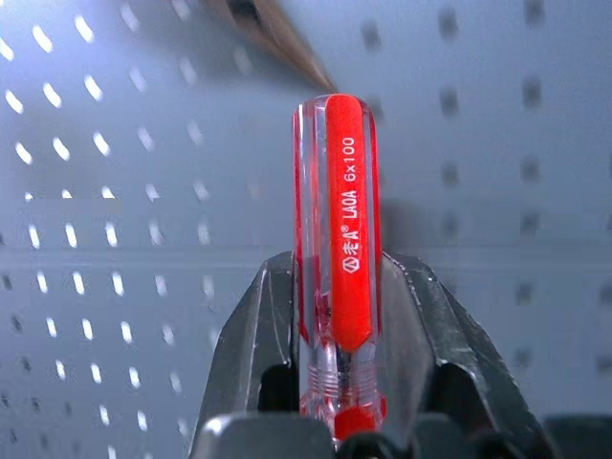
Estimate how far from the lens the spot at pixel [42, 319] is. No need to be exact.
Approximately 16 cm.
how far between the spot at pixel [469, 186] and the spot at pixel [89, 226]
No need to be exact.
My estimate is 14 cm.
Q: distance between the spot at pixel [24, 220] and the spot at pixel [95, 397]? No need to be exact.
Approximately 8 cm.
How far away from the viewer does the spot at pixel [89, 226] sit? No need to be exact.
Around 15 cm.
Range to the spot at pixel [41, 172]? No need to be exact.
Approximately 15 cm.
